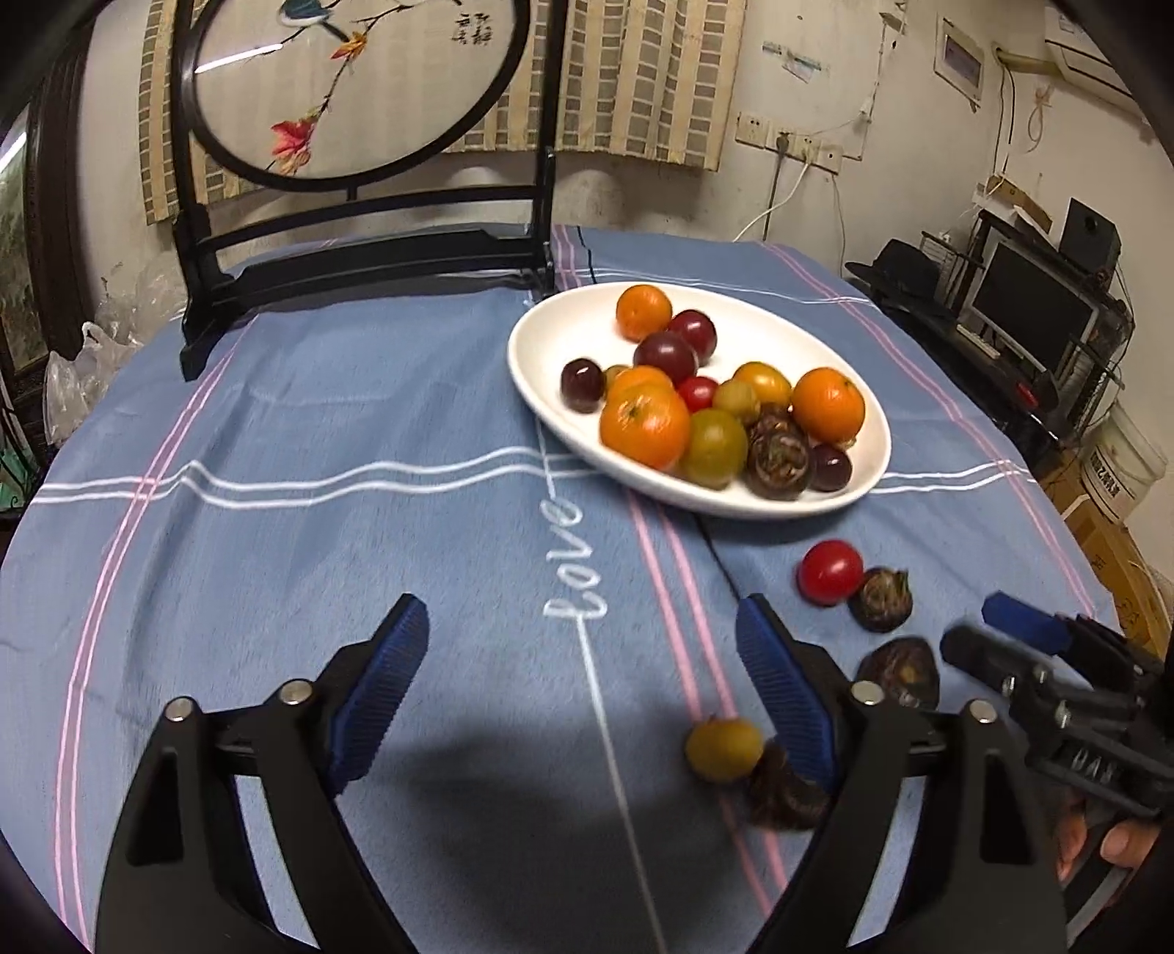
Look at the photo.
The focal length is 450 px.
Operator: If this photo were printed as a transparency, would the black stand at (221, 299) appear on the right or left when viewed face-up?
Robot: Left
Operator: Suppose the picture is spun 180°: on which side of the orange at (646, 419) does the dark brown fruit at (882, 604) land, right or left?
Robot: Left
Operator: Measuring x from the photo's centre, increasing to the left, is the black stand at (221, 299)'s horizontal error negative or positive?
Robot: Positive
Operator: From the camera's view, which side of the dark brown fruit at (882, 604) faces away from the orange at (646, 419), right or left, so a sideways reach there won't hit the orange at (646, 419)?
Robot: Right
